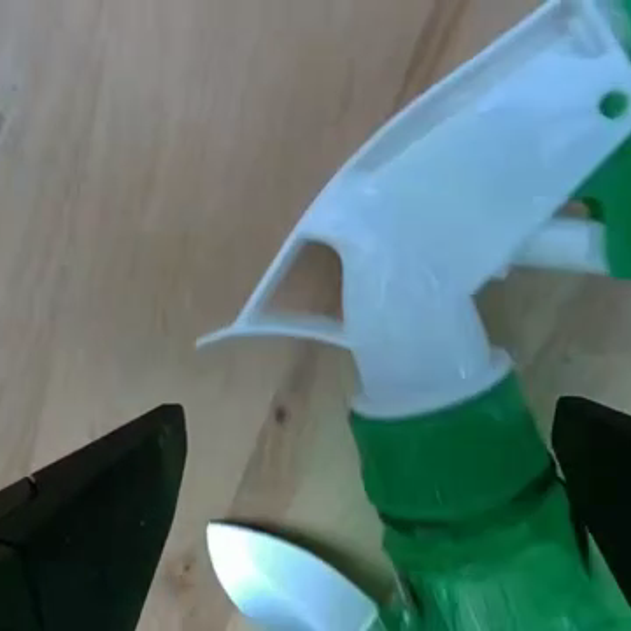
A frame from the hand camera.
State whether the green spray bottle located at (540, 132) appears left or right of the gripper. right
